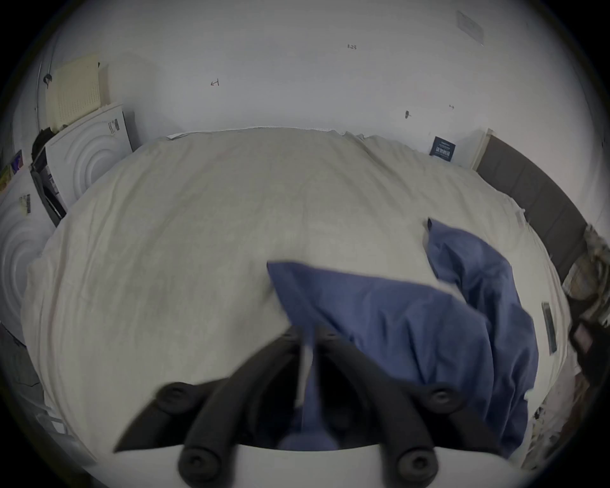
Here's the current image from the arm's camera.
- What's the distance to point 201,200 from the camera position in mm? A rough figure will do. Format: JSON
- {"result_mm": 288}
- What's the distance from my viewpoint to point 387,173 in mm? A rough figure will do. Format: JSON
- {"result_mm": 431}
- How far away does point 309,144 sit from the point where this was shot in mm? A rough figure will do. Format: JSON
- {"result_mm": 530}
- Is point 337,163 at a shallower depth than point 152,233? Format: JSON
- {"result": false}
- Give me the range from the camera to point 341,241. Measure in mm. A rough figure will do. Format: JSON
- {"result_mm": 251}
